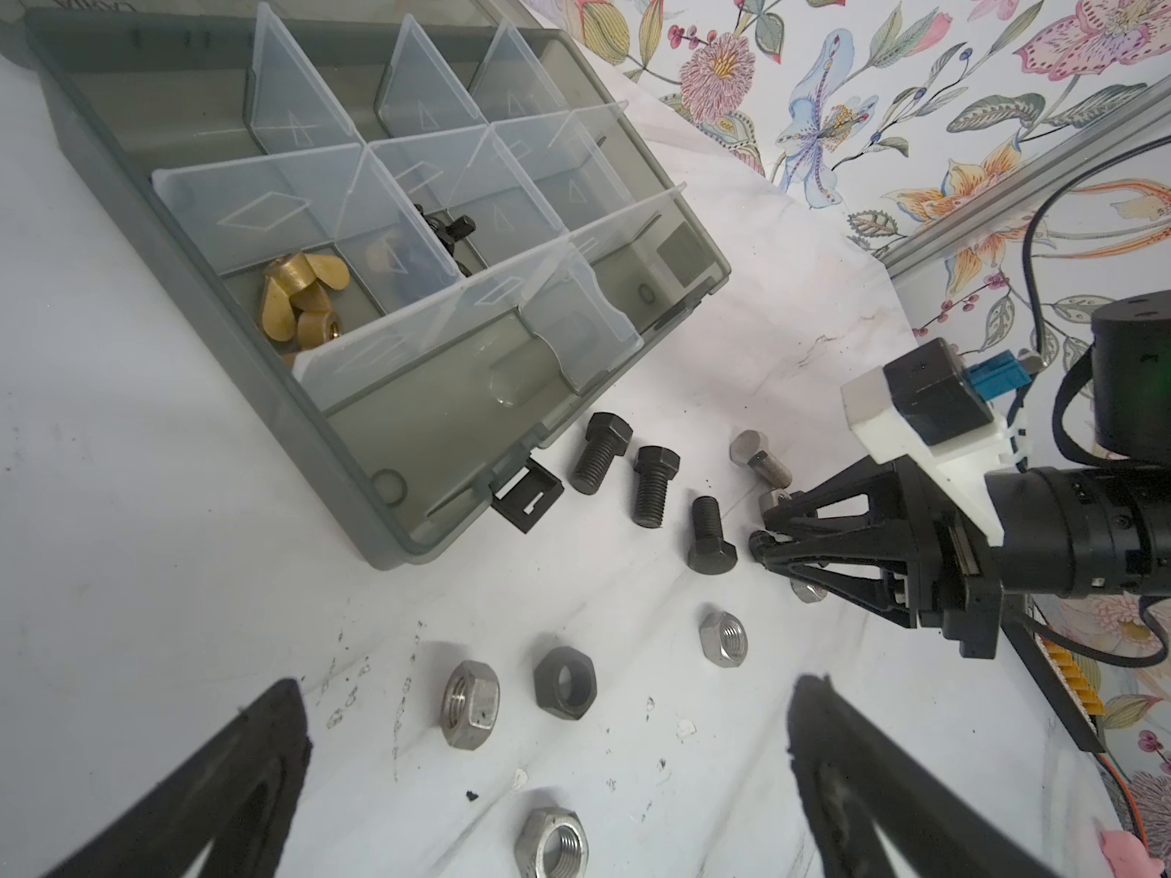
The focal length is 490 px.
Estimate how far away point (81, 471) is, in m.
0.154
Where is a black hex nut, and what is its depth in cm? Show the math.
Pixel: (565, 685)
Edge pixels: (534, 686), (596, 680)
Size in the image = sqrt((596 - 534)^2 + (686 - 680)^2) = 62 px
Physical size ≈ 2.7 cm
Distance = focal length * physical size / size in the image = 490 * 2.7 / 62 = 21.3 cm
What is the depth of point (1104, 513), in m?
0.226
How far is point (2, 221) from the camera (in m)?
0.166
